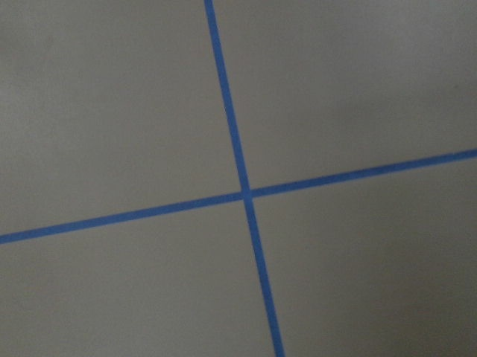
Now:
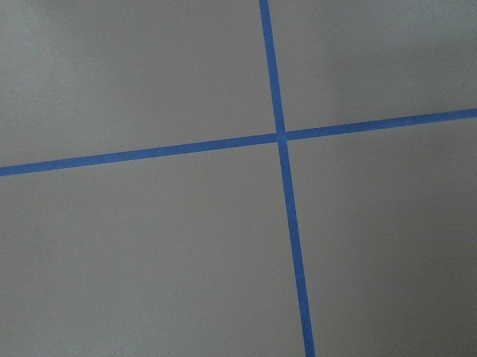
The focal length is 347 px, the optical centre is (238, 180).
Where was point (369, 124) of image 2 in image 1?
[331, 177]
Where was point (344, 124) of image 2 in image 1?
[307, 179]
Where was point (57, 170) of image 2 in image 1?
[31, 240]
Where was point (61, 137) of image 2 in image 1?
[33, 207]
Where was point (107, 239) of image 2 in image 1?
[81, 306]
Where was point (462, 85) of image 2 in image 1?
[420, 133]
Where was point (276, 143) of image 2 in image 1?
[241, 201]
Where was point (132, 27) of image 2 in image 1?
[98, 97]
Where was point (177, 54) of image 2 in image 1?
[142, 120]
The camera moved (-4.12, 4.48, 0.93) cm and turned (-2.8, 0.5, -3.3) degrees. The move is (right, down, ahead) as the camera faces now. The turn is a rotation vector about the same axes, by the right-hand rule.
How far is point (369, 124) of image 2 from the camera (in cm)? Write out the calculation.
Same point in image 1: (331, 177)
Lens distortion: small
Corrected for the turn = (331, 177) rotated by (2.8, -0.5, 3.3) degrees = (328, 165)
Disparity in x = 328 - 369 = -41 px
Pixels from centre = 328 - 238 = 90 px
Depth = (focal length · move right - pixels from centre · move ahead) / disparity = (347 · (-4.12) - 90 · 0.93) / (-41) = (-1429.64 - 83.7) / (-41) = -1513.34 / (-41) = 36.9 cm
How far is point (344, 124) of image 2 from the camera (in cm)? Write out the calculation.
Same point in image 1: (307, 179)
Lens distortion: small
Corrected for the turn = (307, 179) rotated by (2.8, -0.5, 3.3) degrees = (304, 166)
Disparity in y = 166 - 124 = 42 px
Pixels from centre = 166 - 180 = -14 px
Depth = (focal length · move down - pixels from centre · move ahead) / disparity = (347 · 4.48 - (-14) · 0.93) / 42 = (1554.56 - (-13.02)) / 42 = 1567.58 / 42 = 37.3 cm
